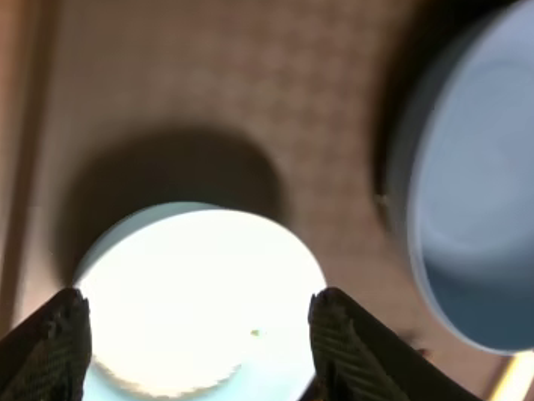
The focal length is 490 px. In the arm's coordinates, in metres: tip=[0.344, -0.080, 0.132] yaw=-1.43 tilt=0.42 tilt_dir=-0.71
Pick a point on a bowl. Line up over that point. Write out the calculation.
Bowl: pixel (533, 160)
Going straight down, the gripper lands at: (97, 160)
Gap right in the picture ≈ 0.274 m
Gap up in the picture ≈ -0.016 m
Picture right, in the arm's axes = (cos(yaw), sin(yaw)) = (cos(-1.43), sin(-1.43)) = (0.140, -0.990)
Picture up, in the arm's axes = (-sin(yaw), cos(yaw)) = (0.990, 0.140)
Move = gap right × picture right + gap up × picture up = 0.274 × (0.140, -0.990) + (-0.016) × (0.990, 0.140) = (0.023, -0.274) m
Target = tip + move = (0.344, -0.080) + (0.023, -0.274) = (0.367, -0.354) m
Distance to move = √(0.023² + (-0.274)²) = 0.275 m
Lined up before moving (within 0.02 m)? 0.275 ≥ 0.02, so no
